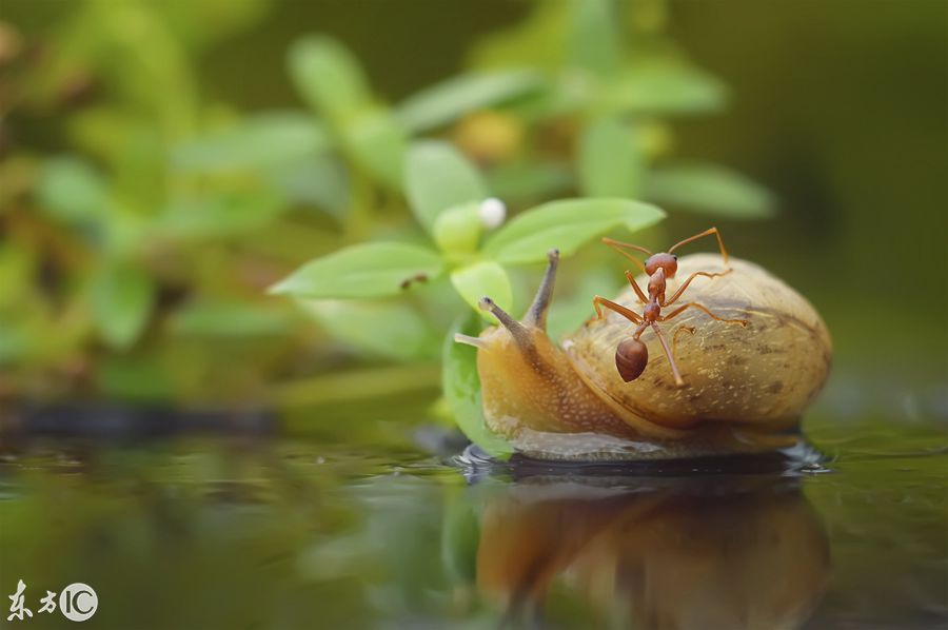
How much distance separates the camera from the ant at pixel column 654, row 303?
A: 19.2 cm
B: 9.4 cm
B
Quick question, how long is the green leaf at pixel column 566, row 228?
1.1 cm
